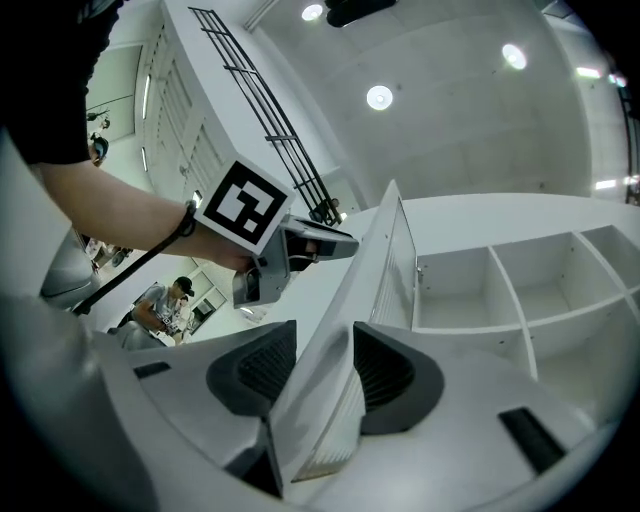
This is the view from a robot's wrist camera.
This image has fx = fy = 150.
camera range to the surface at (225,168) - 0.3 feet
the surface at (416,186) z distance from camera - 12.2 feet
the surface at (208,299) camera range - 16.2 feet
the surface at (208,299)–the surface at (331,320) distance - 22.4 feet
d_depth(the surface at (313,324), the surface at (331,320)) - 2.4 feet
depth to the surface at (401,136) - 10.2 feet
depth reading for the surface at (357,196) - 12.5 feet
